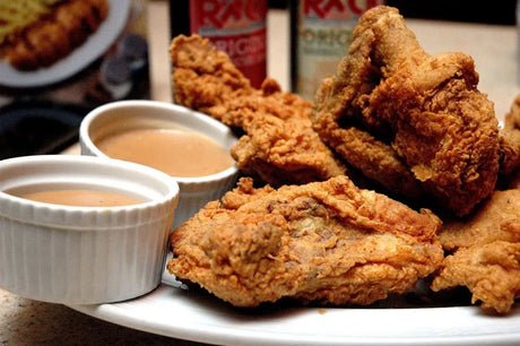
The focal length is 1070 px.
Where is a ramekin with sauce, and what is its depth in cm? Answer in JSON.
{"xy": [166, 147], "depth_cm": 55.1}
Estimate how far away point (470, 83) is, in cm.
46.9
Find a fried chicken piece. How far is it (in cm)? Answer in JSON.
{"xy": [305, 244], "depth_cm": 44.1}
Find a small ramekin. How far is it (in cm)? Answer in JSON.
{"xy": [158, 120], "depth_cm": 56.9}
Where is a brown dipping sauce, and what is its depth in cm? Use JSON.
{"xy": [169, 150], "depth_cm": 54.8}
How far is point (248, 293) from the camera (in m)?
0.42
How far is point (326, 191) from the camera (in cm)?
46.0
